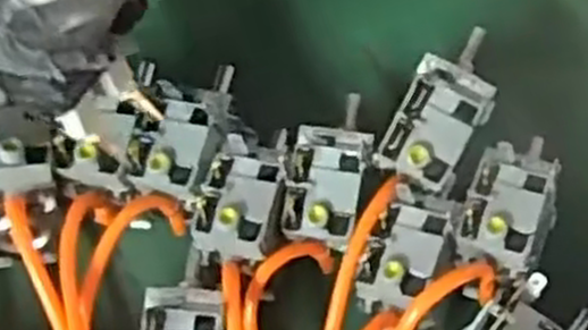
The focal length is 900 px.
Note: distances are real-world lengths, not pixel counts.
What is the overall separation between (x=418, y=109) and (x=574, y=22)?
105 millimetres

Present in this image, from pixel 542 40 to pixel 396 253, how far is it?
11.9cm

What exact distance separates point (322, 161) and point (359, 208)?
19 millimetres

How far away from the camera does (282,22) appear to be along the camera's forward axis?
1.161 ft

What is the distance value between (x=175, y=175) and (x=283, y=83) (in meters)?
0.08

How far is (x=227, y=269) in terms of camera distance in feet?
0.93

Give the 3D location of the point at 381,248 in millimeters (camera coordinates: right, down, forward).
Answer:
(27, 26, 274)

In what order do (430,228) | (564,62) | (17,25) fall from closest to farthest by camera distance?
(17,25) < (430,228) < (564,62)

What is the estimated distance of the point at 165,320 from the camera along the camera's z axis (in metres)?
0.28

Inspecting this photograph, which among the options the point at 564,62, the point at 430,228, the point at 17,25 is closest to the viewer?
the point at 17,25

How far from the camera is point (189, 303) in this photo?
282mm

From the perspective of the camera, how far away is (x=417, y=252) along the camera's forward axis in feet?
0.89

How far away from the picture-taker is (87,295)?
0.29 metres

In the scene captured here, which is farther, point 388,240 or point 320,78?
point 320,78

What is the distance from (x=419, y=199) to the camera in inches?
11.21

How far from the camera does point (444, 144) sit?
27.1cm

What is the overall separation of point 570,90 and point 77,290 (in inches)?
7.50

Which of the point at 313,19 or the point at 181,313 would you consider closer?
the point at 181,313

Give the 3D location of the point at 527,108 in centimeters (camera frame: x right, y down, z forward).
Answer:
(8.8, -2.1, 33.3)

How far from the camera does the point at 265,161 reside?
29.5cm

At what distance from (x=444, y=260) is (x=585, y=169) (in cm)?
8.8

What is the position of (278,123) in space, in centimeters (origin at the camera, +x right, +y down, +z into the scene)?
(-0.6, -1.6, 34.4)

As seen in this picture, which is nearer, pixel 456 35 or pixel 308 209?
pixel 308 209
